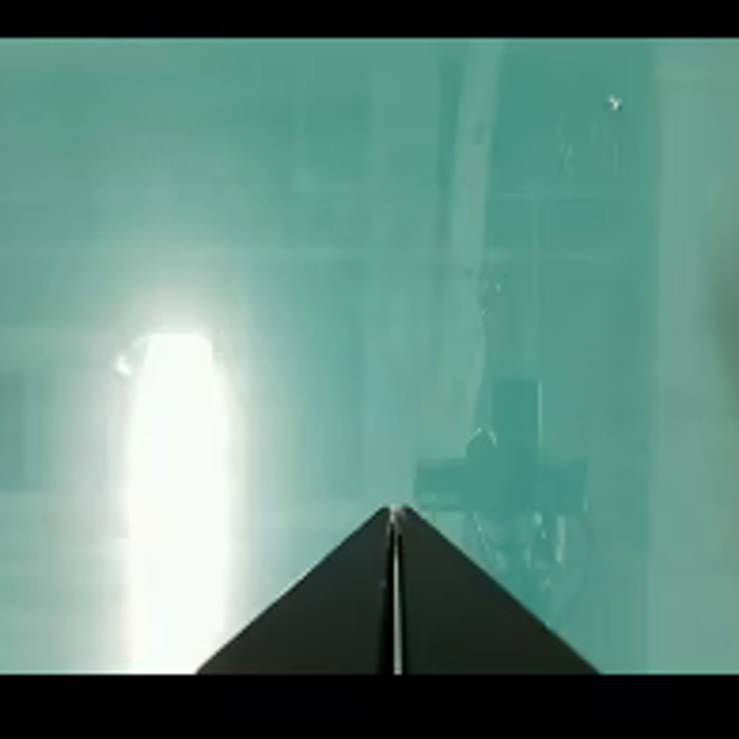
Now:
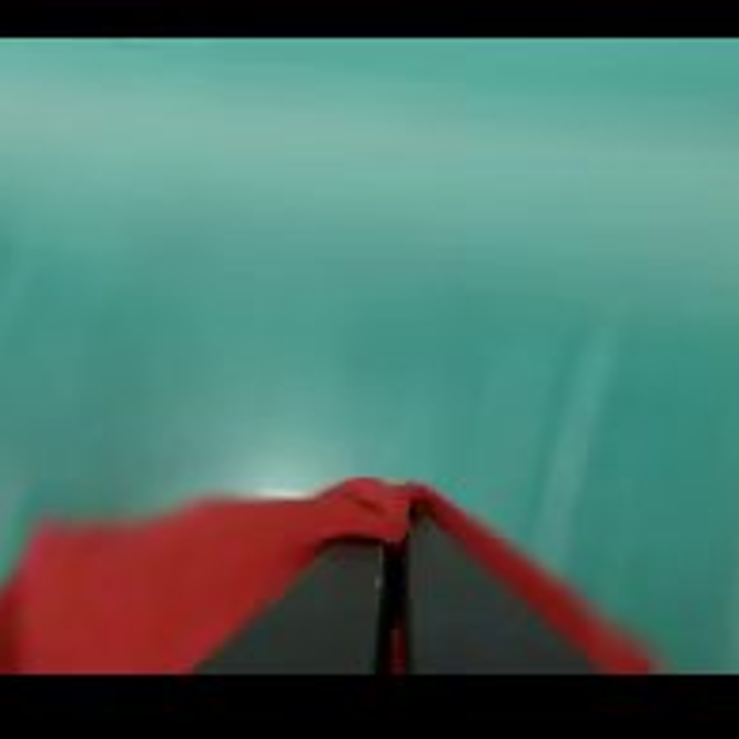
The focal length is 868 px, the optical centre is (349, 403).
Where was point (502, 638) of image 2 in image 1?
on the gripper
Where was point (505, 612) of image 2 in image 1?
on the gripper
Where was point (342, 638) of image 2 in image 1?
on the gripper
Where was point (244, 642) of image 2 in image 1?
on the gripper
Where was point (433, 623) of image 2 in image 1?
on the gripper
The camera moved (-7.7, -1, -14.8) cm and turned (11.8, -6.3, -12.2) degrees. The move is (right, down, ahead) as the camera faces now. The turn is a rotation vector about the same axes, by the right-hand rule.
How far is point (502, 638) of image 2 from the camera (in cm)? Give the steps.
In image 1: it moves with the camera, so can't triangulate
Depth: about 11.1 cm
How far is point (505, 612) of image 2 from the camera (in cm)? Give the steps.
In image 1: it moves with the camera, so can't triangulate
Depth: about 12.0 cm
